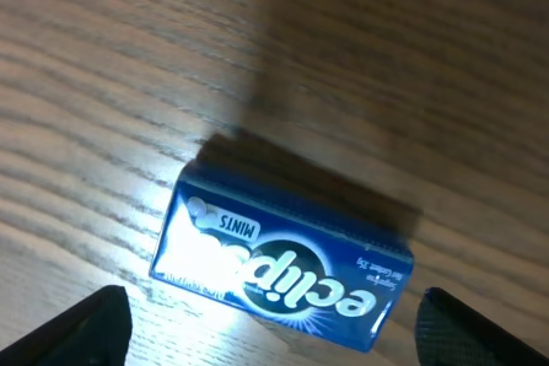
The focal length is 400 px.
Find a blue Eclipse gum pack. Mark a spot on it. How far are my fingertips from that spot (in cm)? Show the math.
Where the fingertips would meet: pixel (265, 307), depth: about 9.5 cm
Blue Eclipse gum pack: pixel (262, 251), depth: about 12.3 cm
Forward = object depth - fingertip depth = 12.3 - 9.5 = 2.8 cm
Right of the fingertips: about -0.1 cm
Down from the fingertips: about -0.8 cm
Total distance = sqrt(forward^2 + right^2 + down^2) = sqrt(2.8^2 + (-0.1)^2 + (-0.8)^2) = 2.9 cm
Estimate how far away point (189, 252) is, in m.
0.12
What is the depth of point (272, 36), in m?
0.13
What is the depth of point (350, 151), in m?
0.14
